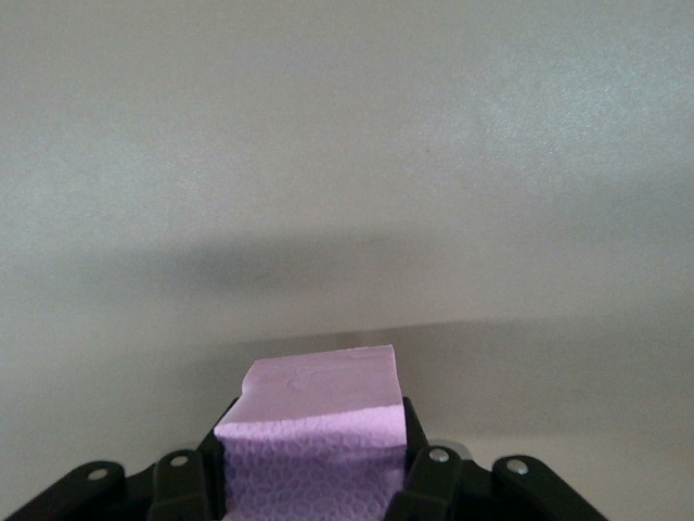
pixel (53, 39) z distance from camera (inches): 8.9
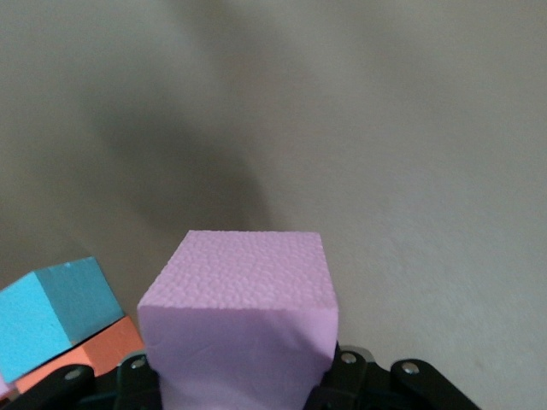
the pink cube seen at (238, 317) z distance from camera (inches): 3.8
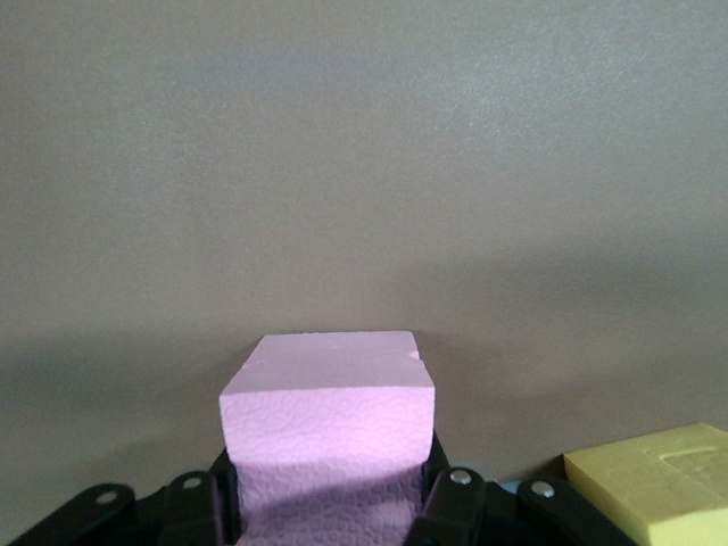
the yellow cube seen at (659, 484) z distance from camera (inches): 6.3
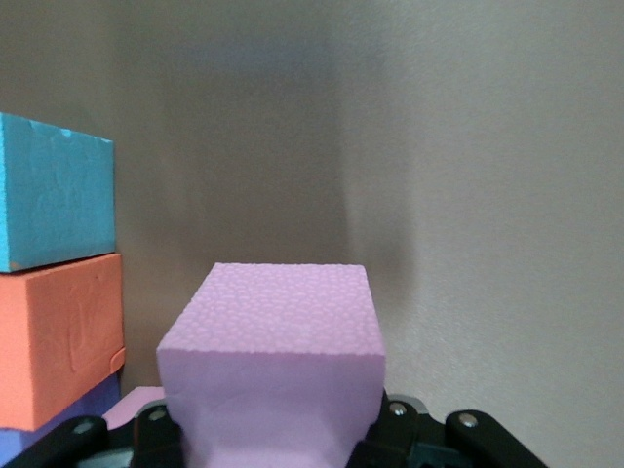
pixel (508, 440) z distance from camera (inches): 3.8
